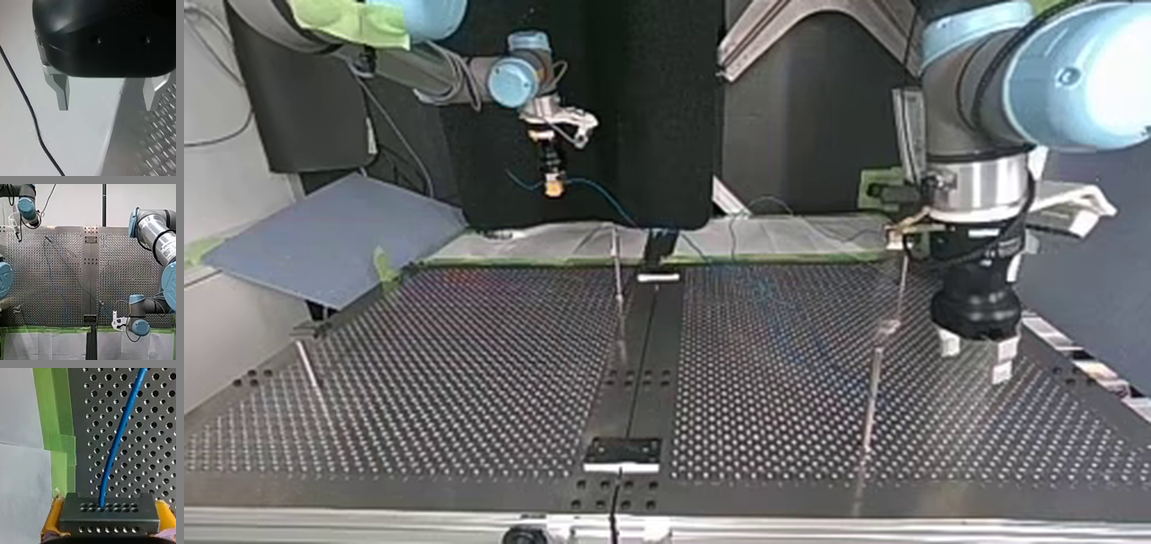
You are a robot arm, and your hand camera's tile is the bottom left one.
> What is the depth value of the point at x=145, y=435 (inches)?
14.3 in
> depth from camera for the green tape at x=62, y=435
In inches, please.
15.8 in
> Find the distance between the point at x=164, y=468 and the camera. In inches, please.
14.8 in
> Give the depth of the point at x=85, y=444 relative to the camera. In inches, please.
15.6 in
> Straight-line distance, the point at x=145, y=435 to the green tape at x=62, y=435 (inches)?
4.8 in
> What's the z-distance of the point at x=113, y=389 from the camera (inches)?
14.0 in
